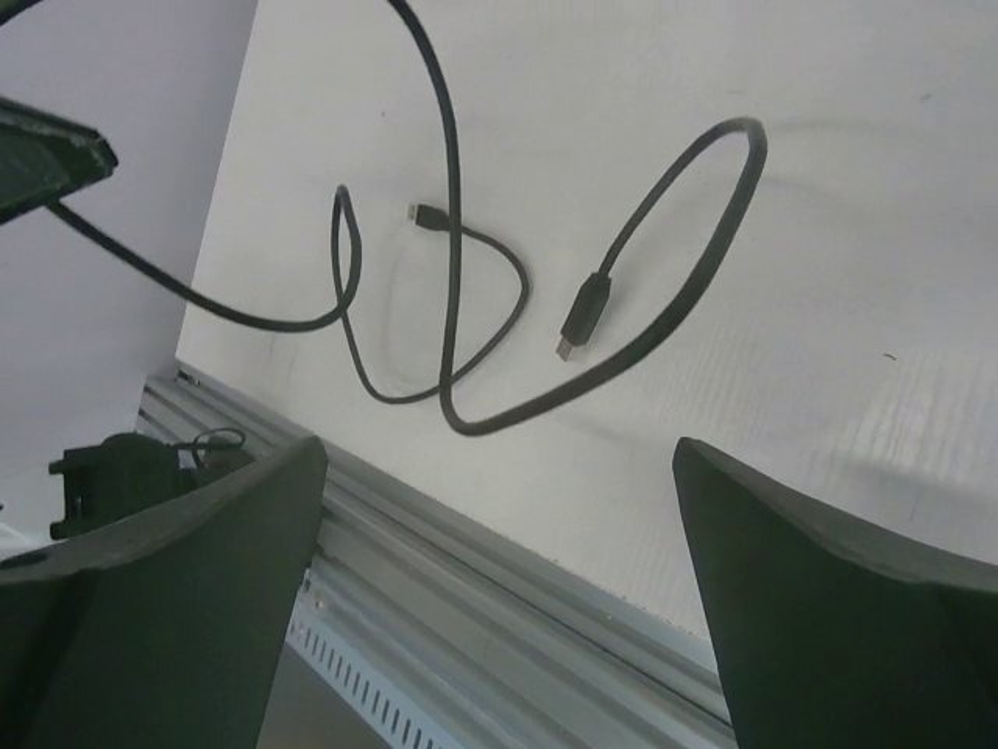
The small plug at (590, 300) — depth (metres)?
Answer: approximately 0.339 meters
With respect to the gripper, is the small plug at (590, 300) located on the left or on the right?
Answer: right
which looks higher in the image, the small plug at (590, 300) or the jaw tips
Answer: the small plug at (590, 300)
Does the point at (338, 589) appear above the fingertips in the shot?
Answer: no
